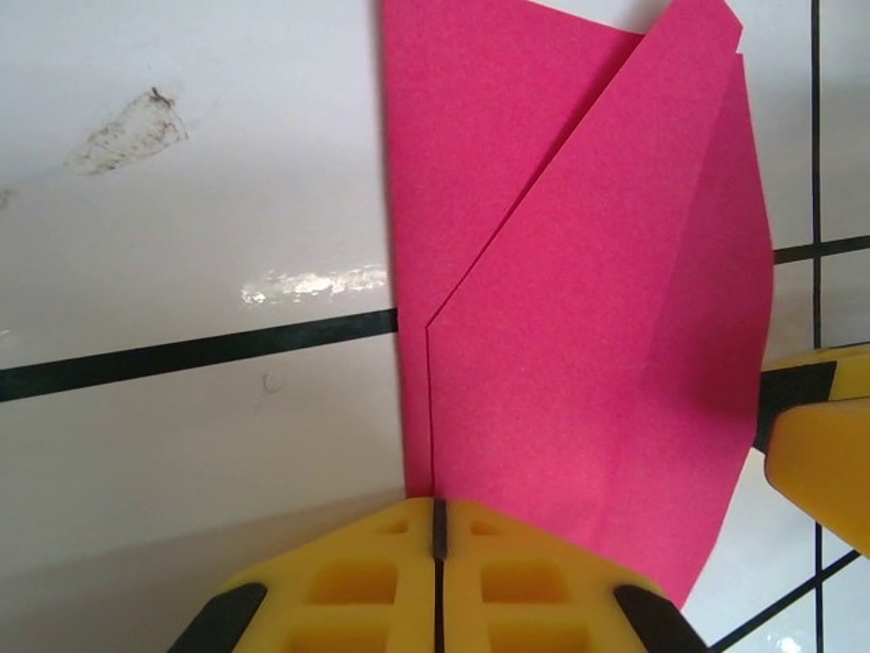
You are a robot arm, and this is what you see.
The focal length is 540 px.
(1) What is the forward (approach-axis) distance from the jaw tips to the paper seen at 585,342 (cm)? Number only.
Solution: 2.3
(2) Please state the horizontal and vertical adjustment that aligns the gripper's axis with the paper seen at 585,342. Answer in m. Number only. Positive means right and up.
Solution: (+0.028, +0.024)
